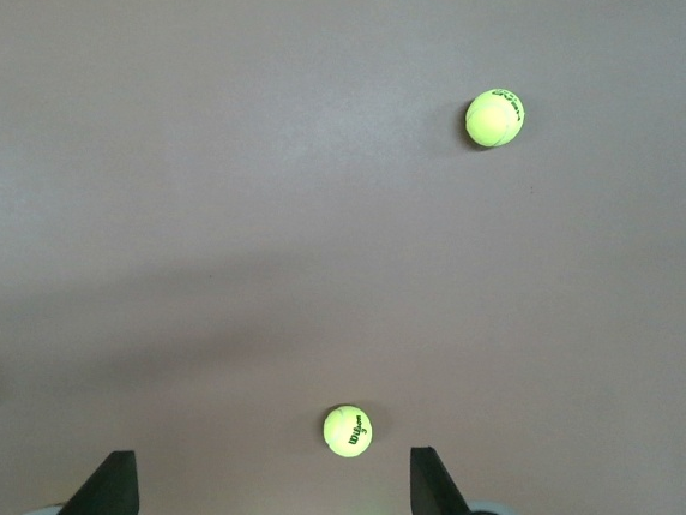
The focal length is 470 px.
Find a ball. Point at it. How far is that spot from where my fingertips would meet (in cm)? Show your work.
Where the fingertips would meet: at (274, 455), depth ≈ 16.4 cm
Ball: at (495, 115), depth ≈ 55.3 cm
Forward = object depth - fingertip depth = 55.3 - 16.4 = 38.9 cm
Right of the fingertips ≈ 24.0 cm
Down from the fingertips ≈ -26.4 cm
Total distance = √(forward² + right² + down²) = √(38.9² + 24.0² + (-26.4)²) = 52.8 cm
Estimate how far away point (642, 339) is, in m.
0.673
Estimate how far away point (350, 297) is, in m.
0.646
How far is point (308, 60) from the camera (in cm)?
57.6
